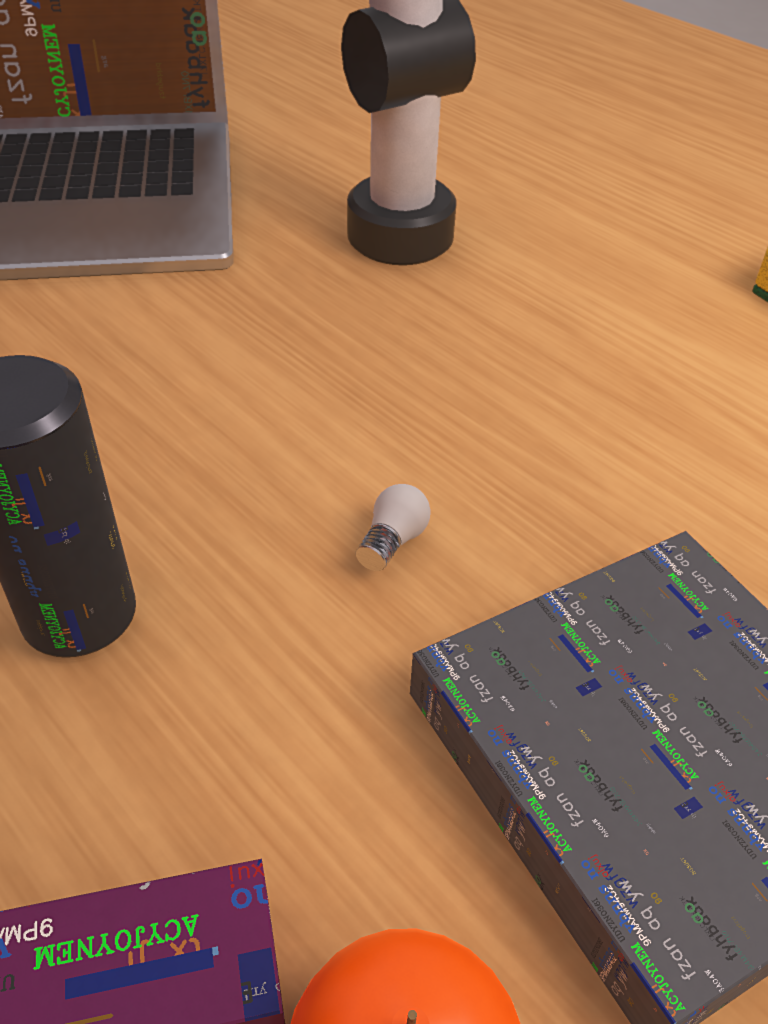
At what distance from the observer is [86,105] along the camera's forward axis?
0.773m

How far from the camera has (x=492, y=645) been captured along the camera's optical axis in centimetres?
40.3

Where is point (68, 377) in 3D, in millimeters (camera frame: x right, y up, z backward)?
(-119, 51, -360)

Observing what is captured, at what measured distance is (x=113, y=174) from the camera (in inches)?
28.52

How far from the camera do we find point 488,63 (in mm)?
927

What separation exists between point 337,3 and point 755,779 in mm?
956

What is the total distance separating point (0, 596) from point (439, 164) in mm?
510

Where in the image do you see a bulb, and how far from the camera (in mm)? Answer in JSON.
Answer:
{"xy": [393, 524], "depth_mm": 463}

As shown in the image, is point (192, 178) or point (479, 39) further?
point (479, 39)

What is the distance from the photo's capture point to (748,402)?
0.571 metres

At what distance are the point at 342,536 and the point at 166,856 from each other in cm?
18.1

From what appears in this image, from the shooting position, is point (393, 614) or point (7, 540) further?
point (393, 614)

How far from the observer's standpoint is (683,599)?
16.63 inches

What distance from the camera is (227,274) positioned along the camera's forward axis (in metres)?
0.655

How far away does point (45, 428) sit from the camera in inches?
13.48

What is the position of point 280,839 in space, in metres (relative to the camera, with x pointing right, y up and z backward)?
(-0.041, -0.129, -0.374)

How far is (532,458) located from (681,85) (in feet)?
1.837

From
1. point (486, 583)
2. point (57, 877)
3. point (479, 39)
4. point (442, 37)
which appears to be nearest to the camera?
point (57, 877)
